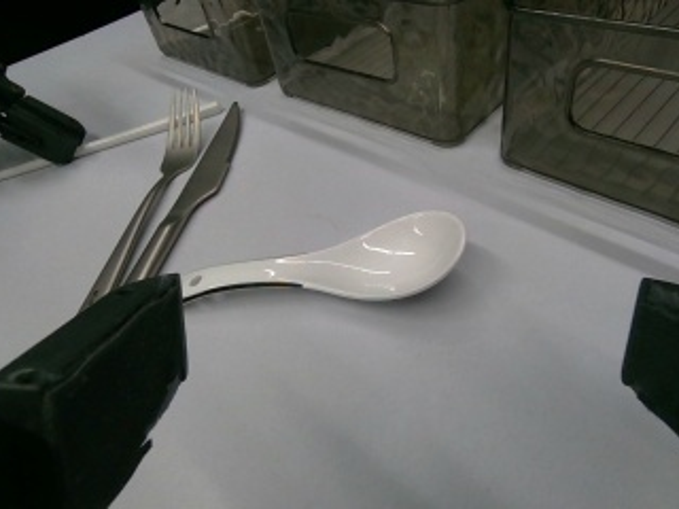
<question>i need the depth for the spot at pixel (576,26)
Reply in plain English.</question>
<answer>Estimated at 16.7 cm.</answer>
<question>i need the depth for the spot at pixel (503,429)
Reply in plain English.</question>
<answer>Estimated at 14.4 cm.</answer>
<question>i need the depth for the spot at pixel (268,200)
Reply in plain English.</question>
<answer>Estimated at 24.9 cm.</answer>
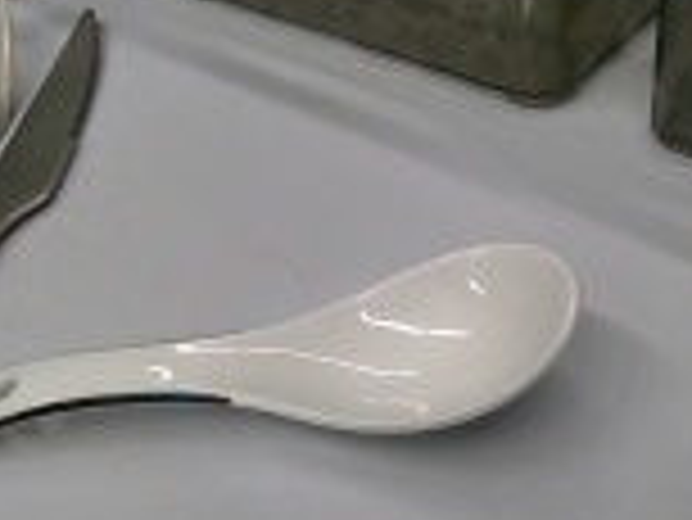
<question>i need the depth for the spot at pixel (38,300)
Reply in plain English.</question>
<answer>Estimated at 23.4 cm.</answer>
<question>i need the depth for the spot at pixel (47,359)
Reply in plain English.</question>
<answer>Estimated at 21.9 cm.</answer>
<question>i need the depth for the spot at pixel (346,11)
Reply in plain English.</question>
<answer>Estimated at 28.4 cm.</answer>
